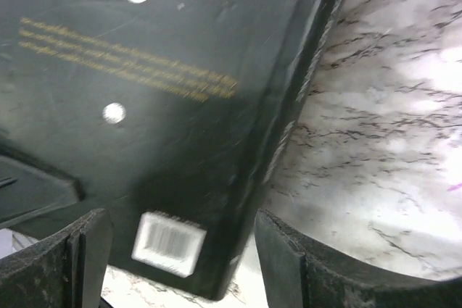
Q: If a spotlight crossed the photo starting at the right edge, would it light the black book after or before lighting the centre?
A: After.
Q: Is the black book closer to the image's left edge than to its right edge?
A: Yes.
